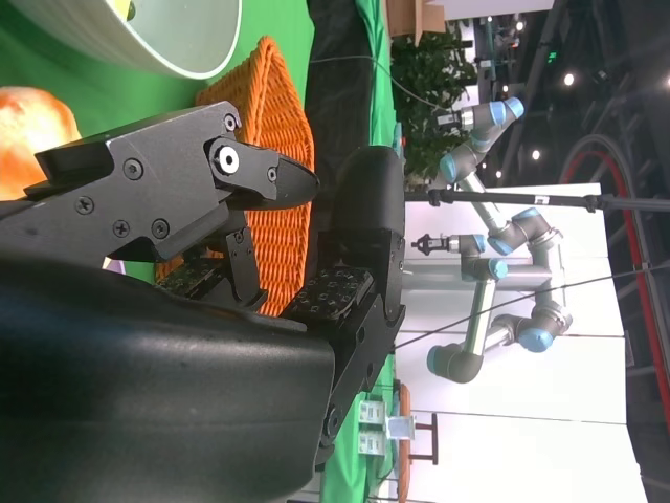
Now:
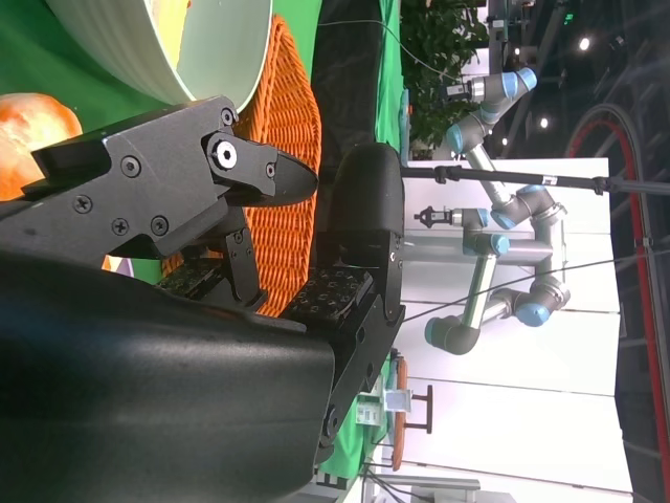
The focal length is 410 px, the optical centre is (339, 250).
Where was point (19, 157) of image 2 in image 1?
[13, 140]
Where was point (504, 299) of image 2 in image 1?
[505, 325]
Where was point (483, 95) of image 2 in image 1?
[472, 124]
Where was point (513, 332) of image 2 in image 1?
[517, 360]
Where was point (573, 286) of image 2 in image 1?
[574, 310]
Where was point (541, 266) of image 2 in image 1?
[541, 291]
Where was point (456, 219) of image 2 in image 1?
[454, 246]
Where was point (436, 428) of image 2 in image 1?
[441, 458]
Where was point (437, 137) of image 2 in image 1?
[431, 171]
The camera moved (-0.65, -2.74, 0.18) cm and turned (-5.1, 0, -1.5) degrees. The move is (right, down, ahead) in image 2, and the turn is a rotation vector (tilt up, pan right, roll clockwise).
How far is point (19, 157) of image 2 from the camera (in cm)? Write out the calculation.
In image 1: (13, 140)
Lens distortion: small
With the camera's turn undone = (13, 140) rotated by (5.1, 0, 1.5) degrees = (7, 91)
Disparity in y = 91 - 157 = -66 px
Pixels from centre = 91 - 250 = -159 px
Depth = (focal length * move down - pixels from centre * move ahead) / disparity = (410 * (-2.74) - (-159) * 0.18) / (-66) = (-1123.4 - (-28.62)) / (-66) = -1094.78 / (-66) = 16.6 cm
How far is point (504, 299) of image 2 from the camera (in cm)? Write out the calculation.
In image 1: (505, 325)
Lens distortion: small
With the camera's turn undone = (505, 325) rotated by (5.1, 0, 1.5) degrees = (501, 292)
Disparity in y = 292 - 299 = -7 px, too small to triangulate
Depth ~ 164.0 cm
